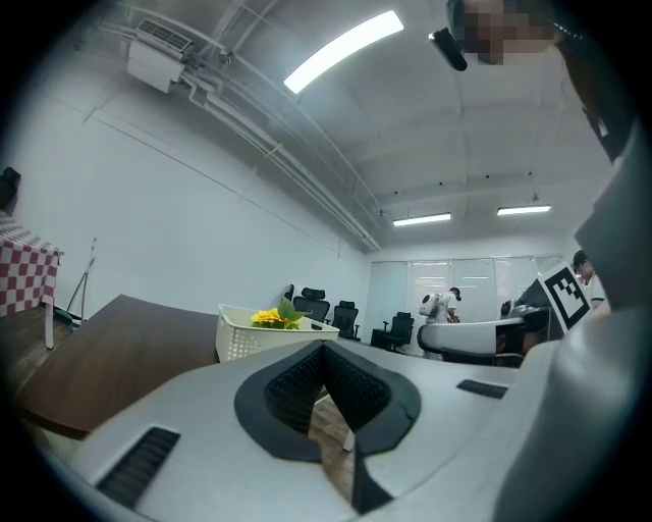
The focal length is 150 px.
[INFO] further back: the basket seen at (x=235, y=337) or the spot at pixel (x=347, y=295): the spot at pixel (x=347, y=295)
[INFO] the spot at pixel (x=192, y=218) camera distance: 1.44 m
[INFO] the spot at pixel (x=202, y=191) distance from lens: 1.51 m
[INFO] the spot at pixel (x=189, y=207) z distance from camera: 1.41 m
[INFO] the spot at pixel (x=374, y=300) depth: 3.96 m
